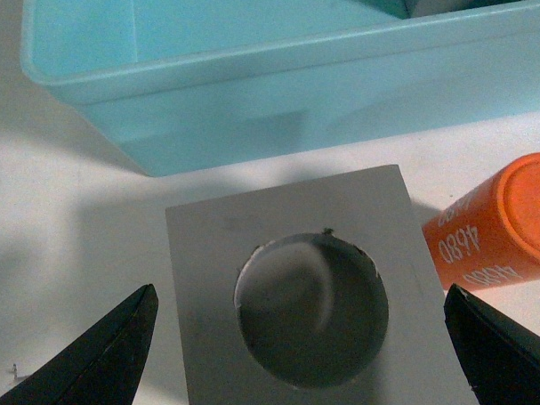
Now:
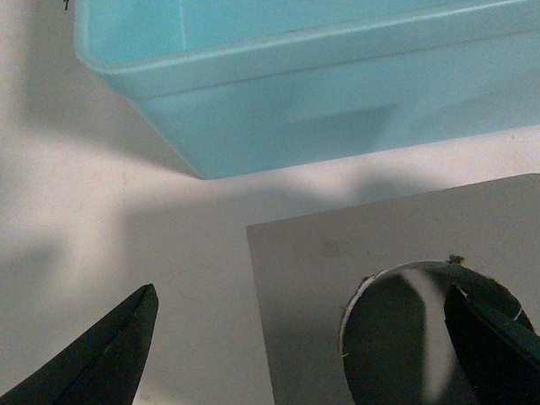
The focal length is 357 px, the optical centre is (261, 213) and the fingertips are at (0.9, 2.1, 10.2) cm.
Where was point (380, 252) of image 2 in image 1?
[270, 226]
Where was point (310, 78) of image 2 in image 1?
[229, 89]
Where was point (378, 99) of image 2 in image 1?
[291, 105]
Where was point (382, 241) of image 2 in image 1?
[272, 218]
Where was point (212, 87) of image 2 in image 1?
[143, 95]
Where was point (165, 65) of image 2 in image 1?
[96, 79]
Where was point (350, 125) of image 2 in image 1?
[270, 127]
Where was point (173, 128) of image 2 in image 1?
[115, 131]
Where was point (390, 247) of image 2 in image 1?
[278, 222]
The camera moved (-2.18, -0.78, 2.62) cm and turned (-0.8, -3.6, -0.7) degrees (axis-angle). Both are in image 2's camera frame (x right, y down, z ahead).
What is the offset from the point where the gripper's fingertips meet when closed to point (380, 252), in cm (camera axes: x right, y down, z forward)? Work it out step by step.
Match in image 1: (270, 226)
Lens distortion: small
Without the rotation = (270, 226) rotated by (0.8, 3.6, 0.7) degrees = (292, 221)
Parallax in x = 292 − 380 = -88 px
Pixels from centre = 292 − 261 = 31 px
Depth = (focal length × move right − pixels from centre × move ahead) / parallax = (357 × (-2.18) − 31 × 2.62) / (-88) = (-778.26 − 81.22) / (-88) = -859.48 / (-88) = 9.8 cm
Right of the camera = (x − centre x) × depth / focal length = (380 − 261) × 9.8 / 357 = 3.3 cm
Down from the camera = (y − centre y) × depth / focal length = (252 − 213) × 9.8 / 357 = 1.1 cm
Offset = (right, down, depth) − fingertips = (3.3, 1.1, 9.8) − (0.9, 2.1, 10.2) = (2.4, -1.0, -0.4) cm
Between the fingers? maybe
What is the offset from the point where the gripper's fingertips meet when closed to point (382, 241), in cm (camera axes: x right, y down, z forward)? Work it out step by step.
Match in image 1: (272, 218)
Lens distortion: small
Without the rotation = (272, 218) rotated by (0.8, 3.6, 0.7) degrees = (294, 213)
Parallax in x = 294 − 382 = -88 px
Pixels from centre = 294 − 261 = 33 px
Depth = (focal length × move right − pixels from centre × move ahead) / parallax = (357 × (-2.18) − 33 × 2.62) / (-88) = (-778.26 − 86.46) / (-88) = -864.72 / (-88) = 9.8 cm
Right of the camera = (x − centre x) × depth / focal length = (382 − 261) × 9.8 / 357 = 3.3 cm
Down from the camera = (y − centre y) × depth / focal length = (241 − 213) × 9.8 / 357 = 0.8 cm
Offset = (right, down, depth) − fingertips = (3.3, 0.8, 9.8) − (0.9, 2.1, 10.2) = (2.4, -1.3, -0.4) cm
Between the fingers? maybe
